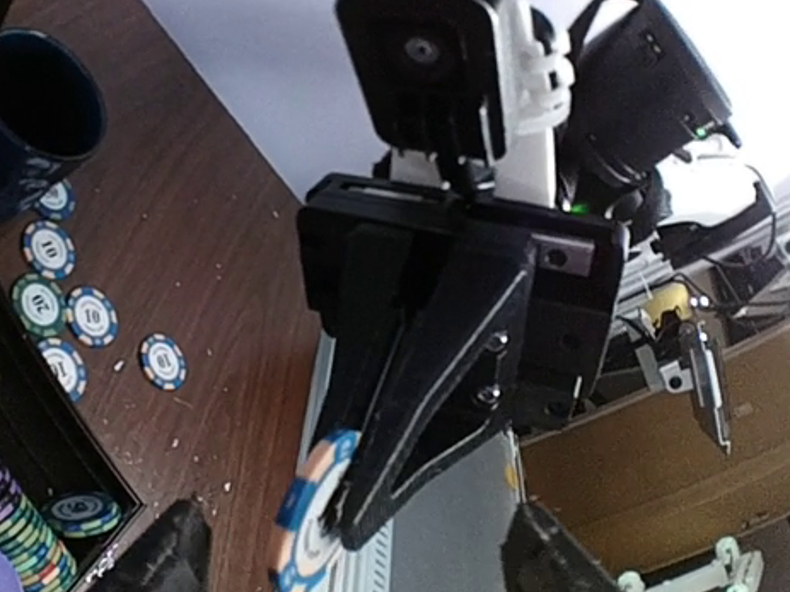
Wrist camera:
[request] To drag the dark blue cup across to the chip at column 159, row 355, does it go up or down in the image?
[reply] down
[request] Does shifting the gripper leftward increase its distance from the chip?
[reply] no
[request] Which sideways direction, as seen in the image, moves the gripper toward the dark blue cup?
[reply] left
